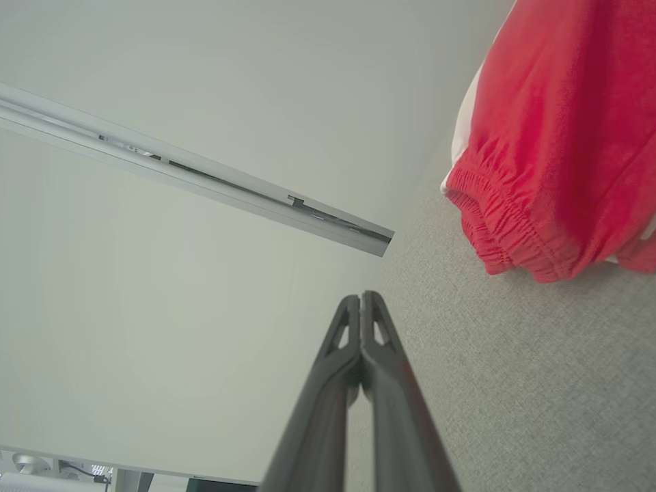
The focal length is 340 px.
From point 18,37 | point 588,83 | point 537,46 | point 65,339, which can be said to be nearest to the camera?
point 588,83

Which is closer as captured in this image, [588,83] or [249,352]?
[588,83]

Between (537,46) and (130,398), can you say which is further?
(130,398)

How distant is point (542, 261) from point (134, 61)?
75.8 cm

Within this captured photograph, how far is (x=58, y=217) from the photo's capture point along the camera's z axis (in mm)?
774

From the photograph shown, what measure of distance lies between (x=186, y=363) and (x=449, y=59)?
3.067 ft

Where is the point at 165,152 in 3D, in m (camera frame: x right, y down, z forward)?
(-0.330, -0.189, 0.730)

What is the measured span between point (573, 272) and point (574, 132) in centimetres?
7.0

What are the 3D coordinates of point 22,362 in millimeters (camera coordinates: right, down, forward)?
(-803, 307, 906)

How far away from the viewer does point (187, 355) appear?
2.950 feet

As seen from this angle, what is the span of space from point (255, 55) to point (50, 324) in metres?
0.808

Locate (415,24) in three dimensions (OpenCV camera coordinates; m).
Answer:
(0.157, -0.394, 0.612)

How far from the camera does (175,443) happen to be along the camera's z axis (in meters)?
1.011

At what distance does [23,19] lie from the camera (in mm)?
634

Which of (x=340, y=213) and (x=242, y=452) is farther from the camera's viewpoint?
(x=242, y=452)

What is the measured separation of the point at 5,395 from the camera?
950 millimetres

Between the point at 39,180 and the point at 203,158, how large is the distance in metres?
0.347

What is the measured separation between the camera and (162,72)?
0.668 meters

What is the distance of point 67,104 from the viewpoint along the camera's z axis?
69.1cm

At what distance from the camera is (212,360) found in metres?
0.902

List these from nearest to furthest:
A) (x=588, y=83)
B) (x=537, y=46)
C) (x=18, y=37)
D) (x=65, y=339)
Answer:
(x=588, y=83), (x=537, y=46), (x=18, y=37), (x=65, y=339)

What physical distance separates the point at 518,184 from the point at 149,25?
2.347 ft

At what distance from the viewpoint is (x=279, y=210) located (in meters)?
0.762
